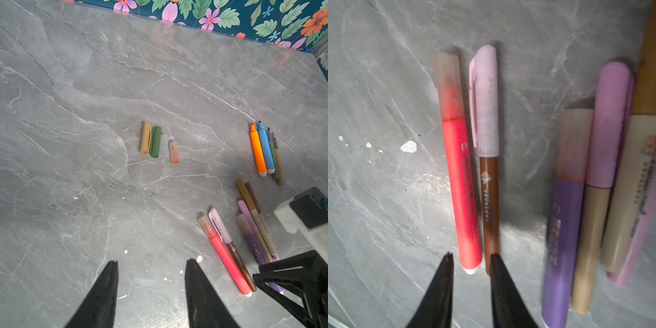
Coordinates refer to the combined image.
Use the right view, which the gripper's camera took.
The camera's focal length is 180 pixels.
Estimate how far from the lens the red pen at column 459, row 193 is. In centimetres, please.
11.7cm.

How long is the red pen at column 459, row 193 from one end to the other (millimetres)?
135mm.

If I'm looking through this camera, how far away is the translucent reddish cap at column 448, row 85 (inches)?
4.3in.

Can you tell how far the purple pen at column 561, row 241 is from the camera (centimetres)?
10.7cm.

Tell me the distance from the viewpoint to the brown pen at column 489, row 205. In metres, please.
0.117m.

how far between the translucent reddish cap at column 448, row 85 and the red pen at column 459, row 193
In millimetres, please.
62mm.

